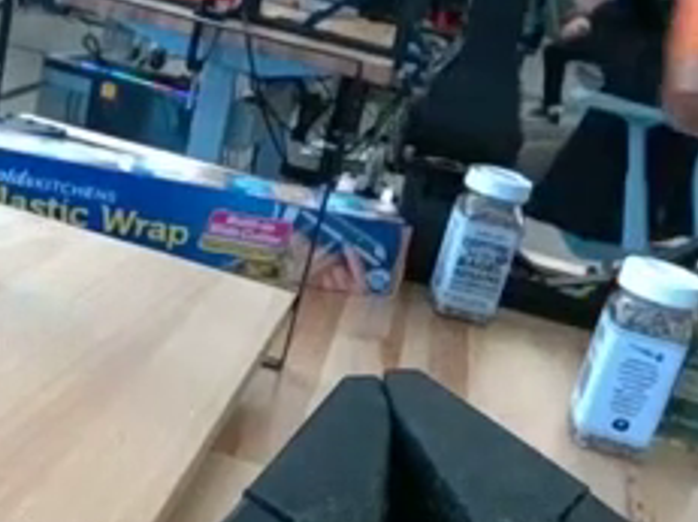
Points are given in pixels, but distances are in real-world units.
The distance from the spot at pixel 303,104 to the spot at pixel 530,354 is 1838 mm.
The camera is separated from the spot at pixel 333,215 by 687 mm.
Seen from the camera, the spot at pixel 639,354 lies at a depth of 547 mm.
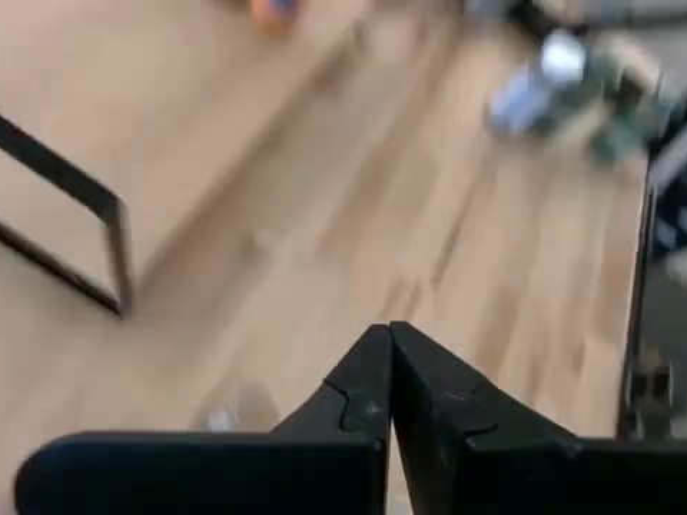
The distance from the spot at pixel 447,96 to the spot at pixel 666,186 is 472 mm.
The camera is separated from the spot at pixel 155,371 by 321 mm.
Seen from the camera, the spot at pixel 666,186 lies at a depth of 763 mm.
